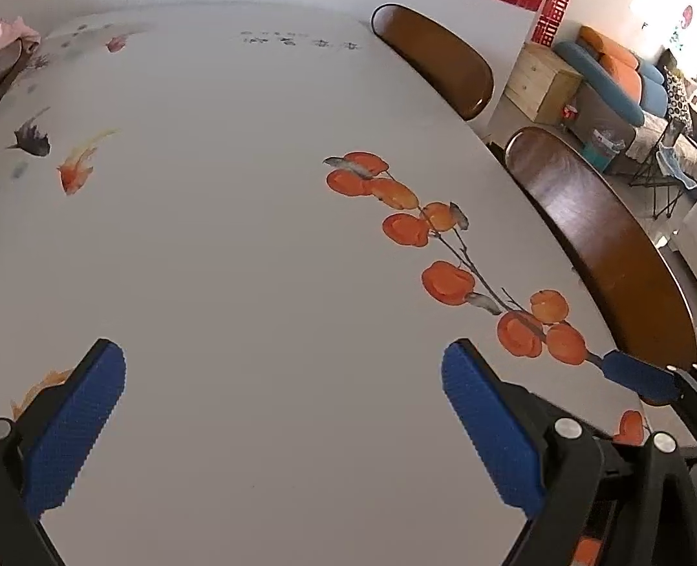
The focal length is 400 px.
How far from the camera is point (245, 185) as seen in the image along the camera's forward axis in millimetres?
418

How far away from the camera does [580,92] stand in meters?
2.537

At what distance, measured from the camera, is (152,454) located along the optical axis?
0.241 metres

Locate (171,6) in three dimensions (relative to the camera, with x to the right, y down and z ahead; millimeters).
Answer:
(-410, -672, 726)

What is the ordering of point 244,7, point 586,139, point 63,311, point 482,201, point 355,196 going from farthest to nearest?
1. point 586,139
2. point 244,7
3. point 482,201
4. point 355,196
5. point 63,311

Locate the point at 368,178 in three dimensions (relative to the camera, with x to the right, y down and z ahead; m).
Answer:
(0.026, -0.129, 0.481)

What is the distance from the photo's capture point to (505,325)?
1.315ft

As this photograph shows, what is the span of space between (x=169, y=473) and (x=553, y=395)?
0.359 metres

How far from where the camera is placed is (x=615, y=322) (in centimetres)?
46.2

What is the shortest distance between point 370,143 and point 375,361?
323mm

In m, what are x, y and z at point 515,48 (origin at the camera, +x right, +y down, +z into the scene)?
(0.685, -0.863, 1.247)

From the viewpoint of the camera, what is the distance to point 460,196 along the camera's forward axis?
512 mm

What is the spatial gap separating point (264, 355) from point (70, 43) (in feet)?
2.466

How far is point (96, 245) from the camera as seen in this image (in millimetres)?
321

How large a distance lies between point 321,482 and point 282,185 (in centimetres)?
31.1

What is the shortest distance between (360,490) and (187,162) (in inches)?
15.07

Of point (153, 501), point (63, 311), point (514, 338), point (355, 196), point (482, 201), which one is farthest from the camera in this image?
point (482, 201)

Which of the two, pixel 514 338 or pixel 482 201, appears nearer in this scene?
pixel 514 338

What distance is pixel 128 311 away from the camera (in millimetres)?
297

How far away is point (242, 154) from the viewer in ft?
1.476

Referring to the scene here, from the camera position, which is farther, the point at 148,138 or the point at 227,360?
the point at 148,138

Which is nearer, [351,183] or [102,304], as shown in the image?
[102,304]

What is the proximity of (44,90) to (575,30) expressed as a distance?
3813 mm
